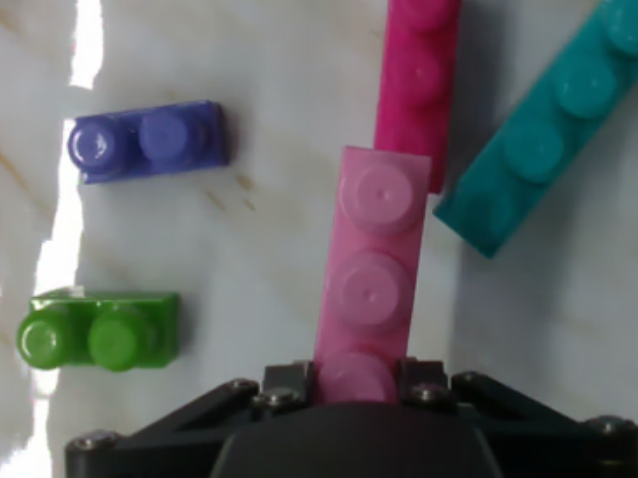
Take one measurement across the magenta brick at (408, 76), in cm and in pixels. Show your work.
Physical size ≈ 2.8 cm
Endpoints: (382, 74), (451, 81)
Apparent size = √((451 - 382)² + (81 - 74)²) = 69 px
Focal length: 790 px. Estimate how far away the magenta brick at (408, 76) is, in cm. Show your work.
Distance = focal length × physical size / apparent size = 790 × 2.8 / 69 = 32.1 cm
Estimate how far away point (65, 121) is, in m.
0.379
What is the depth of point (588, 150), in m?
0.363
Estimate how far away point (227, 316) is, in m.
0.372
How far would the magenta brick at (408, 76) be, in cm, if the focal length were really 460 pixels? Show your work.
Distance = focal length × physical size / apparent size = 460 × 2.8 / 69 = 18.7 cm
